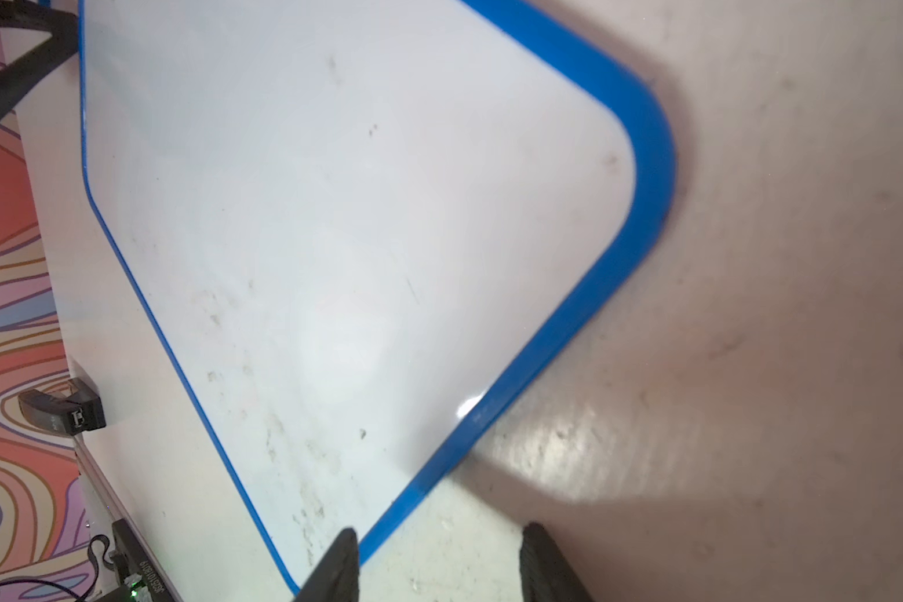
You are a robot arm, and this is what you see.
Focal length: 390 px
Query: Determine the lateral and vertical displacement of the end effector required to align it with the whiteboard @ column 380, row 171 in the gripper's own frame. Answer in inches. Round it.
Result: You'd move 1 inch left and 3 inches up.
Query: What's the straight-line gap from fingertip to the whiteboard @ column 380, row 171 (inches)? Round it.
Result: 4 inches away.
